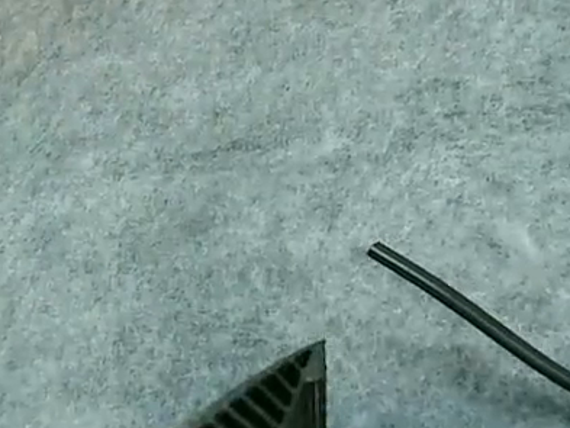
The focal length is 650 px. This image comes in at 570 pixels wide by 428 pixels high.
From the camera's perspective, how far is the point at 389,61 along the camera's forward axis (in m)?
0.199

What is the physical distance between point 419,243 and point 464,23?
0.070 m

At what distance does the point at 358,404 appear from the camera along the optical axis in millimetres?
157

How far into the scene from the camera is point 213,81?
23.0 centimetres

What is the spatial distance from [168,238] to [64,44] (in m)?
0.114

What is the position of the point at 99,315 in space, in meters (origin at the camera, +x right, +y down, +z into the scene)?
(-0.057, 0.032, 0.208)

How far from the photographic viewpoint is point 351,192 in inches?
7.29

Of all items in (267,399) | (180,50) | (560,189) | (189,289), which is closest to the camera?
(267,399)

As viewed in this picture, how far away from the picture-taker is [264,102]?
0.215 metres

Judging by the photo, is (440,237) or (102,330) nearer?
(440,237)

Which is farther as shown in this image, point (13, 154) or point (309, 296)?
point (13, 154)

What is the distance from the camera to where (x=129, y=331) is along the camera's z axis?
7.88 inches

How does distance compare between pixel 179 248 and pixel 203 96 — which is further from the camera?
pixel 203 96

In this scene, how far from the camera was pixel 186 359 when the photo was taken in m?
0.187

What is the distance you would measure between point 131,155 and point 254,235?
6.3 centimetres

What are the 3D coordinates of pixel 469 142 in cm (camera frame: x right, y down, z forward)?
(5.0, -1.9, 17.5)

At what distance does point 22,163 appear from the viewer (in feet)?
0.846

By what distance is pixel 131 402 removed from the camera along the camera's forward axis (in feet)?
0.620

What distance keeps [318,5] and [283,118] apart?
43 millimetres

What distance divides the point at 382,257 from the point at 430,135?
3.8cm

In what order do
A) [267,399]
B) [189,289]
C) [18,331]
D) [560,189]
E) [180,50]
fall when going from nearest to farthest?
[267,399] < [560,189] < [189,289] < [18,331] < [180,50]

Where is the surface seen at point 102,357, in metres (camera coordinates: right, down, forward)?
(-0.054, 0.043, 0.201)

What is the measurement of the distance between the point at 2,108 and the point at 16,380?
4.65 inches
